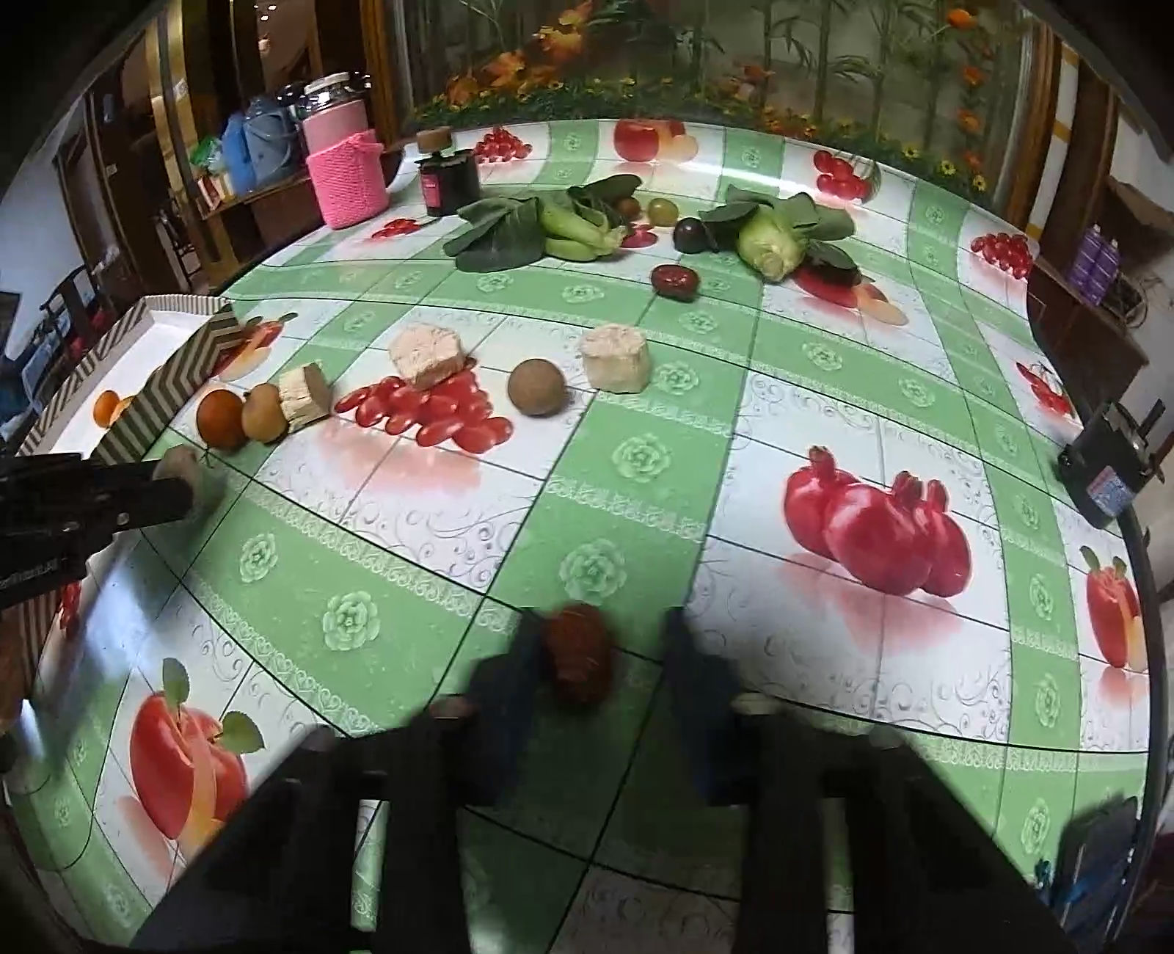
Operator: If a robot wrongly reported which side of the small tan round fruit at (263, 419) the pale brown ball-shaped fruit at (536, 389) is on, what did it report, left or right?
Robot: Left.
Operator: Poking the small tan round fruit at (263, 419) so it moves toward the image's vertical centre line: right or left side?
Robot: Left.
